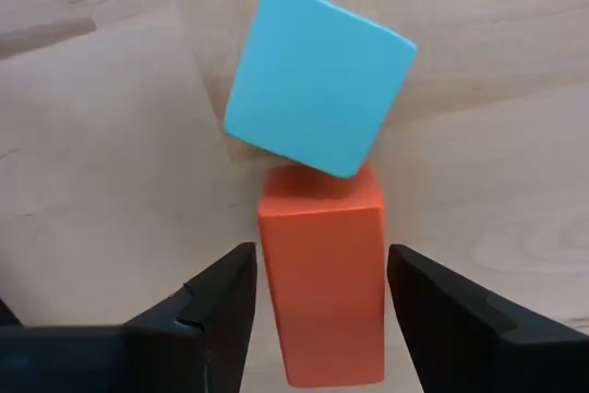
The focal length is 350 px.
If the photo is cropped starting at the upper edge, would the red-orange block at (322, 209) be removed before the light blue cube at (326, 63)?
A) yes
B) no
B)
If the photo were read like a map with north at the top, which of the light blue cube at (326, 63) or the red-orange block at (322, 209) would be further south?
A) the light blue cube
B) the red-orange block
B)
